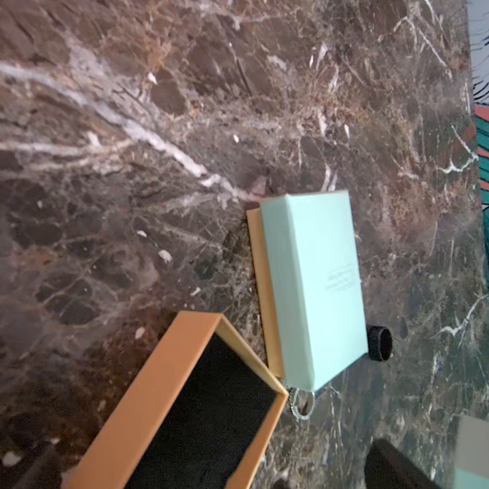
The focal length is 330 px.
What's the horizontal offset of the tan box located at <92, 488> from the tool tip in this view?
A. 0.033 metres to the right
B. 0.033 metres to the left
B
